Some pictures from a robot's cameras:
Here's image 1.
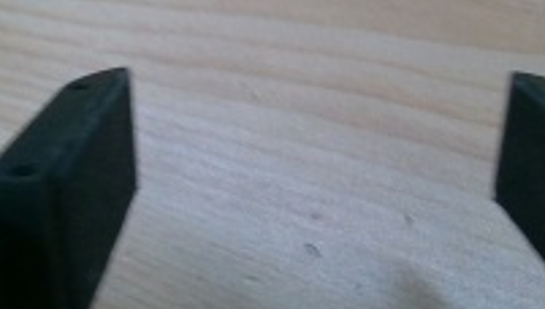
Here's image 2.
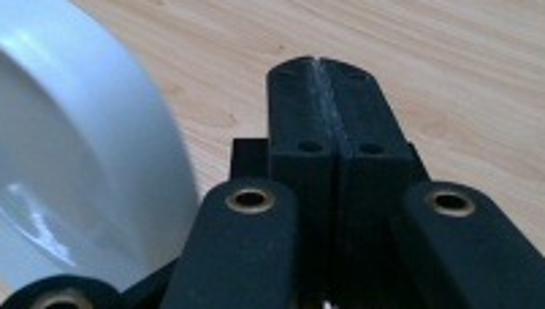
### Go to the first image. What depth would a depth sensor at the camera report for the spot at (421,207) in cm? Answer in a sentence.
Its depth is about 14.1 centimetres.

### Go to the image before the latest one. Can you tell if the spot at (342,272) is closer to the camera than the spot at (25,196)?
No

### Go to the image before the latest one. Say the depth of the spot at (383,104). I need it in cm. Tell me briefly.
Estimated at 15.4 centimetres.

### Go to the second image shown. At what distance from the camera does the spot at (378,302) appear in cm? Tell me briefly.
8.4 centimetres, roughly.

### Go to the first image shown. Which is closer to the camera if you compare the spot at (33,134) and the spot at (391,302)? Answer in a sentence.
The spot at (33,134) is in front.

